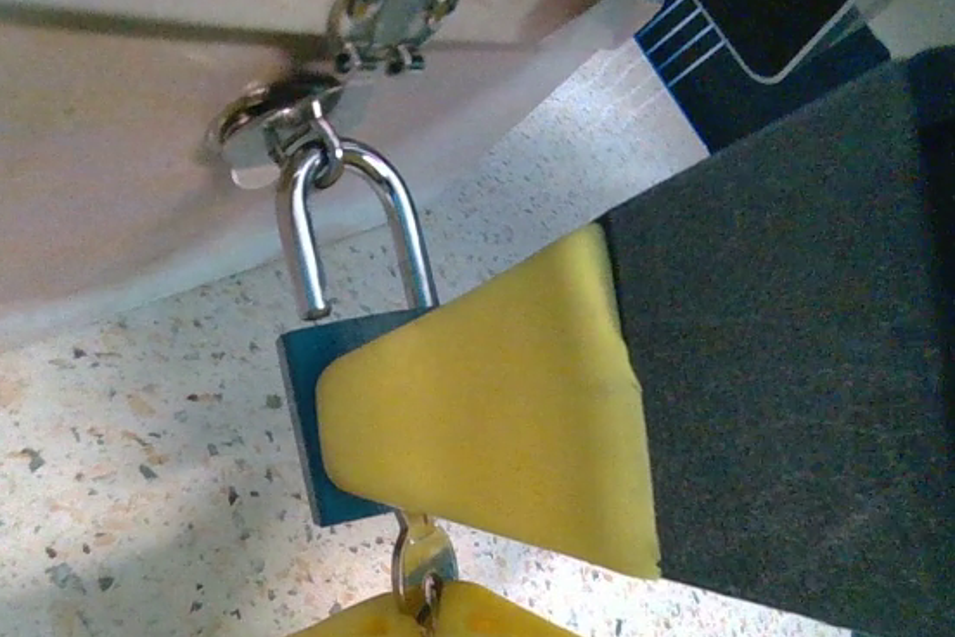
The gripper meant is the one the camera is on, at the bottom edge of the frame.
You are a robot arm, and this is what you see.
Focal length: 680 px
> L/R offset to the tiny padlock at x=308, y=350 from the tips?
Left by 0.6 inches.
> Please report the distance between the lens and the tiny padlock at x=308, y=350.
3.5 inches.
> From the gripper's perspective, how far above or below its aim is the tiny padlock at x=308, y=350?
Up by 1.4 inches.
